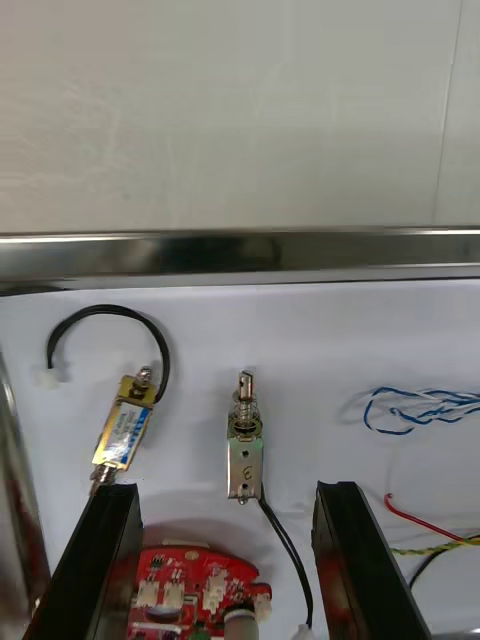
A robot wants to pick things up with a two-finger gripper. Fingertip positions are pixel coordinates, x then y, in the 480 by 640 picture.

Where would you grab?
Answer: [[81, 380], [195, 395]]

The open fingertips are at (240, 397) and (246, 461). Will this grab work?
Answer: No

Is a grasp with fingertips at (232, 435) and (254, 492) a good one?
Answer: No

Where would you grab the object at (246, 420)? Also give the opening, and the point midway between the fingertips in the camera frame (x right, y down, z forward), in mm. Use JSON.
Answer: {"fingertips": [[199, 443], [286, 437]], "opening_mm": 36, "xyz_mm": [5, 53, 158]}

